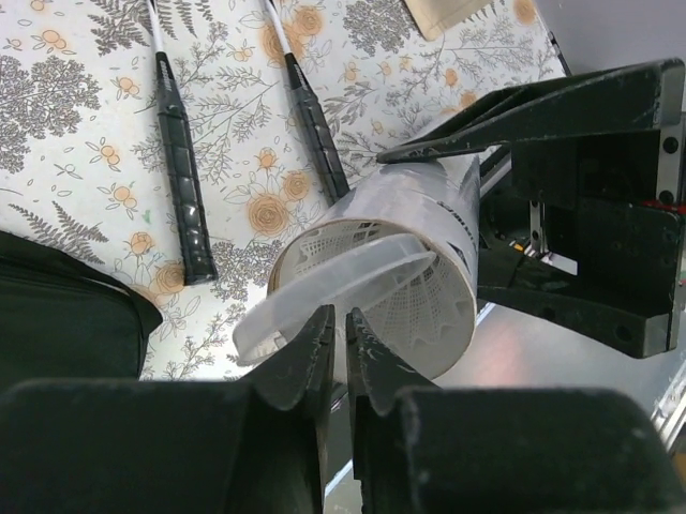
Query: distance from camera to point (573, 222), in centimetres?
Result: 22.2 cm
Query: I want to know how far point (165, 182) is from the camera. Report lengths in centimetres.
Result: 36.6 cm
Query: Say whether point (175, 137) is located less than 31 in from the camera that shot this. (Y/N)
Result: Y
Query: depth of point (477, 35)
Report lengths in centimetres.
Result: 52.7 cm
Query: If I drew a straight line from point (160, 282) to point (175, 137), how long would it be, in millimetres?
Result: 125 mm
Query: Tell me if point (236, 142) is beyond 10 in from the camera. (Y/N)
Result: Y
